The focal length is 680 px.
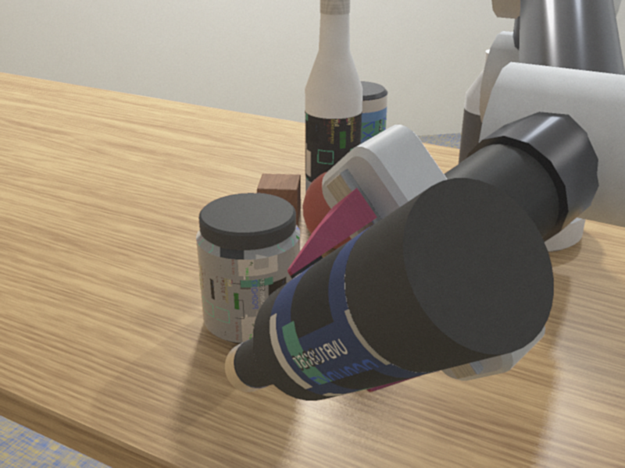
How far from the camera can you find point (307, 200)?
25.86 inches

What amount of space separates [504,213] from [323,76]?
0.472m

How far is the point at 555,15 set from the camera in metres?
0.485

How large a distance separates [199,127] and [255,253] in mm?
563

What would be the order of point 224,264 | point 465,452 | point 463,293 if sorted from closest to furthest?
point 463,293, point 465,452, point 224,264

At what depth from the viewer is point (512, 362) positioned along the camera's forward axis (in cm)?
32.7

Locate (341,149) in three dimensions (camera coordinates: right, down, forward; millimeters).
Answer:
(30, -88, 703)

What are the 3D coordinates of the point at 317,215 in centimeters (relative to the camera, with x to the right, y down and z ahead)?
(0.5, -1.7, 64.4)

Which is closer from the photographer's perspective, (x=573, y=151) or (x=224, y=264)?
(x=573, y=151)

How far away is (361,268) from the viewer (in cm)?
23.3

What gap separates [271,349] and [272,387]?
0.198 meters

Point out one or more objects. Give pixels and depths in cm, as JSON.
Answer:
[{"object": "jar", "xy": [243, 259], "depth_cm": 49.8}, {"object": "bottle", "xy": [405, 299], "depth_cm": 21.1}]

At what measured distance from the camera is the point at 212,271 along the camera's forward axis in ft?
1.679

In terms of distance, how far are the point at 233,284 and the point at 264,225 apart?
0.165ft

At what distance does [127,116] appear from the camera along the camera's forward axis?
1.066 metres

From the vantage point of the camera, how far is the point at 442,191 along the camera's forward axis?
22.4 cm

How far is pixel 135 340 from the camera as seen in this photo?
0.546 m

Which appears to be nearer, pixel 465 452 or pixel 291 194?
pixel 465 452
